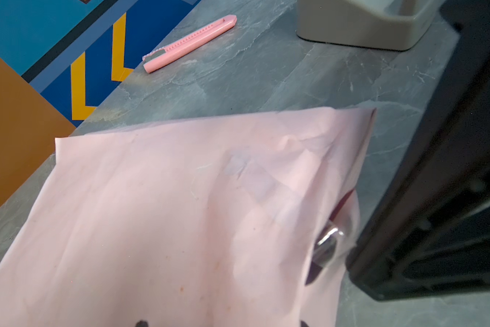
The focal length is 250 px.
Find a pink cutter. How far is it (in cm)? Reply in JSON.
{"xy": [166, 54], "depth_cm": 34.1}
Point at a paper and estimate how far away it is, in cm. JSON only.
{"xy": [178, 215], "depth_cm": 12.2}
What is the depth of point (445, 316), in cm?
12.9
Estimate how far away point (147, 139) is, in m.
0.157
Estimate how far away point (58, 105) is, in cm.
35.0
